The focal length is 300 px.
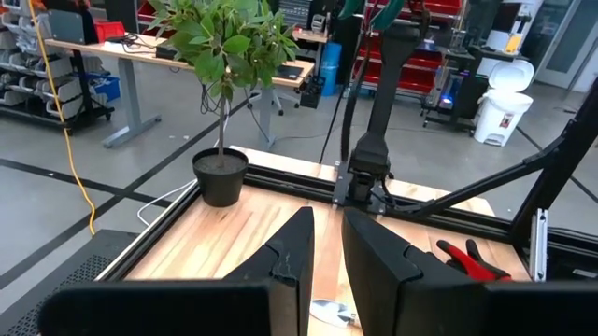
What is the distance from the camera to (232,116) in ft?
10.894

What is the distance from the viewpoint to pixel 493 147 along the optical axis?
358.7 cm

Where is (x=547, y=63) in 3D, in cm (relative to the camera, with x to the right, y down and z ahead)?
(421.5, -185.1, 513.6)

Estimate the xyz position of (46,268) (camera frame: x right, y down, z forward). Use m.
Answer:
(-1.223, 0.468, 1.435)

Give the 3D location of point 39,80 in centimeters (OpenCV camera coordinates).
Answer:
(-208.4, -71.7, 238.4)

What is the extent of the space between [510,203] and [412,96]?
2.584m

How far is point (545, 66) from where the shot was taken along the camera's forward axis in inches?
203.12

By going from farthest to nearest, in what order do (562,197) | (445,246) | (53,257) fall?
(562,197), (53,257), (445,246)

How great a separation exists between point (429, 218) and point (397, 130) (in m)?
3.130

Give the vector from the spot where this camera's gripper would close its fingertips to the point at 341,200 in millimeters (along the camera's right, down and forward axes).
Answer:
(85, 51, 612)

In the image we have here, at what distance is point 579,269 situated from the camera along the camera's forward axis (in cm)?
66.6

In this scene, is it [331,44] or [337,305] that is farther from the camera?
[331,44]

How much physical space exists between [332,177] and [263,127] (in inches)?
78.45

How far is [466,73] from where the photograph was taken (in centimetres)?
359.7

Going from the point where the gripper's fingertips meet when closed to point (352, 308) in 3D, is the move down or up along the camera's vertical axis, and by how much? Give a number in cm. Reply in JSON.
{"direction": "down", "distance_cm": 20.7}

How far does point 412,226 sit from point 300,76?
165.4 cm

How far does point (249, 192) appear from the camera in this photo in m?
0.739

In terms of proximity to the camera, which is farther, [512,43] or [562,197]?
[512,43]

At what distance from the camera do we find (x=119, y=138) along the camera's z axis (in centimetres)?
253.4

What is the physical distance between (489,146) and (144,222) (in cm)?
368.0

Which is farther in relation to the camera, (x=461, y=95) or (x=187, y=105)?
(x=461, y=95)

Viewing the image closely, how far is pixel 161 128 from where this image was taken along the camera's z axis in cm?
290.7

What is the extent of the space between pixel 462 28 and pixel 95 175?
430.0 cm

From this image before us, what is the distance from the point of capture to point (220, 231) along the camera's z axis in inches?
24.07

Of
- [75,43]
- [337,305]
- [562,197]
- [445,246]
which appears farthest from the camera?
[562,197]

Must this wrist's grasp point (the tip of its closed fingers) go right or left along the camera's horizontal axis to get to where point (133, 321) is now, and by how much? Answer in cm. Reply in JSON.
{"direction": "left", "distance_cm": 3.0}

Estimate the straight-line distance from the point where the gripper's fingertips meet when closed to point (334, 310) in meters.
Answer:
0.430
